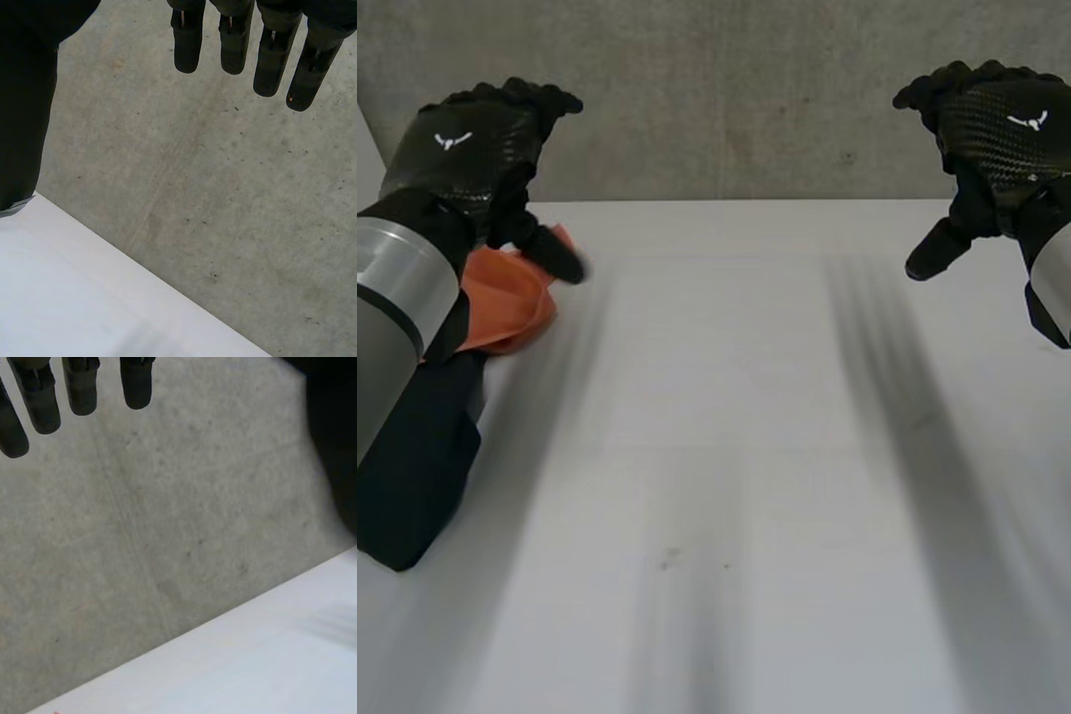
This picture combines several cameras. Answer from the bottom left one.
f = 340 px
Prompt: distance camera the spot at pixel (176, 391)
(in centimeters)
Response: 71.0 cm

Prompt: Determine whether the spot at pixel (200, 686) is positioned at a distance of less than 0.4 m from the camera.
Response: no

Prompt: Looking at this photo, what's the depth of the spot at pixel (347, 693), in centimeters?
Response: 40.3 cm

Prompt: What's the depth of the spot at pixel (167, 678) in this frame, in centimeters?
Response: 55.8 cm

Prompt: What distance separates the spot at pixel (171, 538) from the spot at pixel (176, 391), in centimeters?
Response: 31.4 cm

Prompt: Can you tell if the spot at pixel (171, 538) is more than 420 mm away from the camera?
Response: yes

